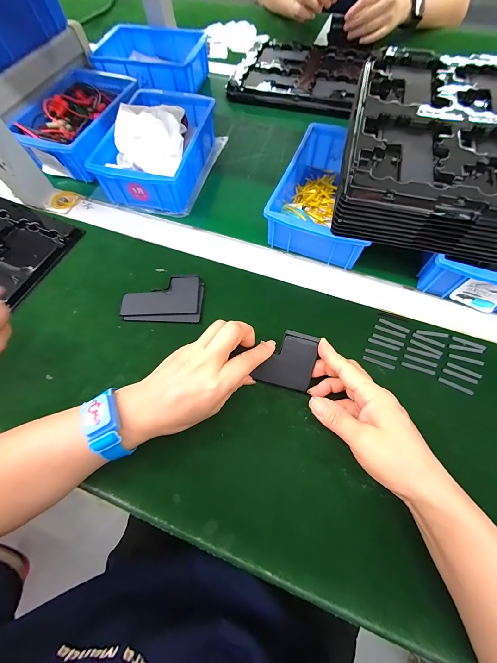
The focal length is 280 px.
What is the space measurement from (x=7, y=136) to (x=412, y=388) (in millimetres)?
579

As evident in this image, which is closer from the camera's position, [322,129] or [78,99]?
[322,129]

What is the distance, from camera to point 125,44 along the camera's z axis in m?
0.541

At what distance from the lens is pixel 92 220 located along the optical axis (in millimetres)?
416

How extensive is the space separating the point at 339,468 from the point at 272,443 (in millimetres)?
70

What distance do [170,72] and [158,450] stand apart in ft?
2.031

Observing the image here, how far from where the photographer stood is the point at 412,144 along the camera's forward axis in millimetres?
300

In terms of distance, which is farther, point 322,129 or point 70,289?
point 322,129

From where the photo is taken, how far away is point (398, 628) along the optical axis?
0.732 ft

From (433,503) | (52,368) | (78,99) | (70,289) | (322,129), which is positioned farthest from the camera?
(78,99)

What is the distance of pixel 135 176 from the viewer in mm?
369

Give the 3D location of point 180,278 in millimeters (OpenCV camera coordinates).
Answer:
(-89, -70, 362)

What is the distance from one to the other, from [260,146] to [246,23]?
439 millimetres

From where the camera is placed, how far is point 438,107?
32.2 cm

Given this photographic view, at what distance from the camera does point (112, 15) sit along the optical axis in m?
0.690

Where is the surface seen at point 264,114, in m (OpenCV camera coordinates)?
(0.031, -0.415, 0.529)

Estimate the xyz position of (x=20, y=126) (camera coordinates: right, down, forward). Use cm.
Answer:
(-32.7, -29.4, 39.6)

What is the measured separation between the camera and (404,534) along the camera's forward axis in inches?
9.69

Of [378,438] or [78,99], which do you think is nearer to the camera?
[378,438]

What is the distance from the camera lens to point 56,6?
439 millimetres

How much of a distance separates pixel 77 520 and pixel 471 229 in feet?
3.904

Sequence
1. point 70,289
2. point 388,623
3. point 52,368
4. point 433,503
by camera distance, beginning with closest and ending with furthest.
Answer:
point 433,503 < point 388,623 < point 52,368 < point 70,289

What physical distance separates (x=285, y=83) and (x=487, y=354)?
0.575 m
